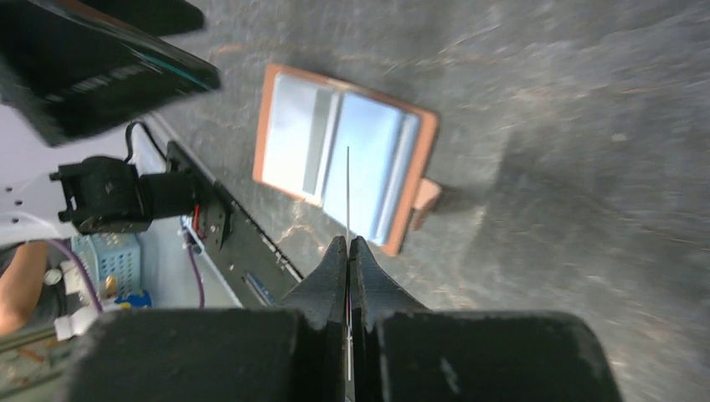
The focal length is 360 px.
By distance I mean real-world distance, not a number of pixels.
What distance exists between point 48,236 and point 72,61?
0.31m

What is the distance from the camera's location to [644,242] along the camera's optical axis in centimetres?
15.9

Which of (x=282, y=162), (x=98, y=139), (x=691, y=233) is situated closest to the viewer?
(x=691, y=233)

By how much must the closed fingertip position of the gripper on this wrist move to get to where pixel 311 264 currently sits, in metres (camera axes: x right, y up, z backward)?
(-0.038, -0.042, -0.193)

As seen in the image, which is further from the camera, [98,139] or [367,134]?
[98,139]

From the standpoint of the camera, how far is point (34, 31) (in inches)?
5.92

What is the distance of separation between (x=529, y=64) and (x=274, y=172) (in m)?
0.21

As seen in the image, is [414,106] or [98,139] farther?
[98,139]

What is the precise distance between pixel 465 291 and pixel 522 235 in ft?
0.17

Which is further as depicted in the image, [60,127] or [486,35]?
[486,35]

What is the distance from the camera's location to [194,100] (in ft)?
1.57

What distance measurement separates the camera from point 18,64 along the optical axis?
6.00 inches

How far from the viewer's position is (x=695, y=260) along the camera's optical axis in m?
0.15

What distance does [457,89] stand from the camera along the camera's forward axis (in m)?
0.21

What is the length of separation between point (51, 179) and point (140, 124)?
0.28 meters

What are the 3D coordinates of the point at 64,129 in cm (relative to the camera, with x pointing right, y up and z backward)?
(-13.7, 3.5, -17.0)

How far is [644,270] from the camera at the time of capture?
0.527 ft

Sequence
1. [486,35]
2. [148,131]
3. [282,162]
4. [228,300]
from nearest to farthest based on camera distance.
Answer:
1. [486,35]
2. [282,162]
3. [228,300]
4. [148,131]

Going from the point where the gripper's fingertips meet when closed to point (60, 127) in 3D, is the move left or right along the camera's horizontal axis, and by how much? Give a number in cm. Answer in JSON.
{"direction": "left", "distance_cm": 13.6}

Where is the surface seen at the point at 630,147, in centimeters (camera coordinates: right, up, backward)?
(12.2, 2.4, -15.8)

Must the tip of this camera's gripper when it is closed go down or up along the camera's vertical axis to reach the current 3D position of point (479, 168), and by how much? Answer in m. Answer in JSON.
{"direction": "up", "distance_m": 0.036}

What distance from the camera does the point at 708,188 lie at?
14.2cm

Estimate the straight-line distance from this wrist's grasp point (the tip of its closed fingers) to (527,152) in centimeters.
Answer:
11.0

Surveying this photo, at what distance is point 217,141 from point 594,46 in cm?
40.0

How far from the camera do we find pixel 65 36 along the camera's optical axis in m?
0.16

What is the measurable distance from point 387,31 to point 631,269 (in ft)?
0.64

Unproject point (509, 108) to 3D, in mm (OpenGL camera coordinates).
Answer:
(84, 50, -192)
